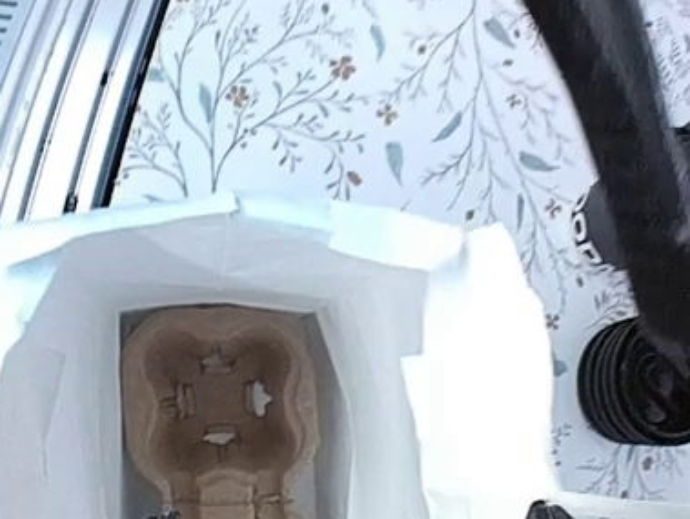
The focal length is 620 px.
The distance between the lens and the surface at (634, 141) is 6.9 cm.
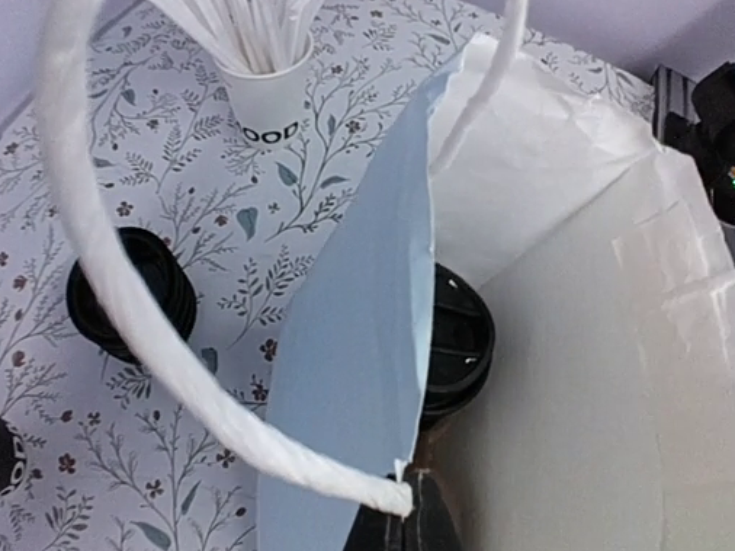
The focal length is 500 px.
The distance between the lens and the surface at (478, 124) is 18.0 cm.
